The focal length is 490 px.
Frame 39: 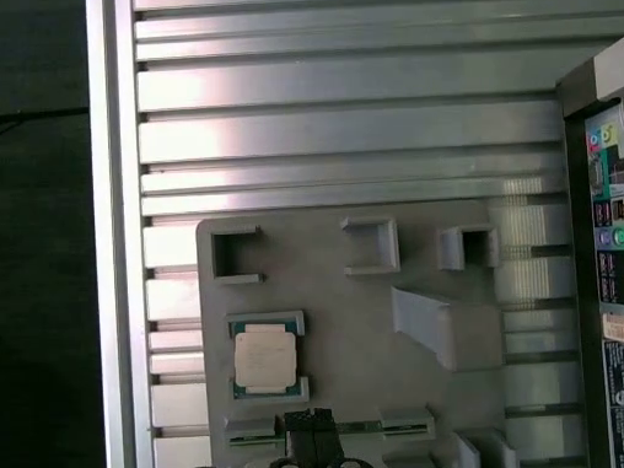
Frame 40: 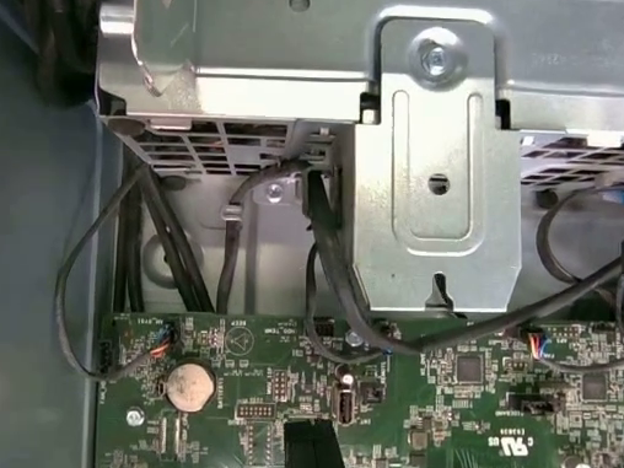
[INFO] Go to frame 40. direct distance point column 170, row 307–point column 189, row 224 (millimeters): 40
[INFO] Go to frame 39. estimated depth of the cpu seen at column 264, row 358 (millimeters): 342
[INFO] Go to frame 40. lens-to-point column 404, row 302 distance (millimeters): 137
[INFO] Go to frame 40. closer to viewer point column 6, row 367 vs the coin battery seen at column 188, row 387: point column 6, row 367
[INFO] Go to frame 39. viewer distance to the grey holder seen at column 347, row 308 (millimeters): 362
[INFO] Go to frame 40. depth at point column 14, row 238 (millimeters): 137
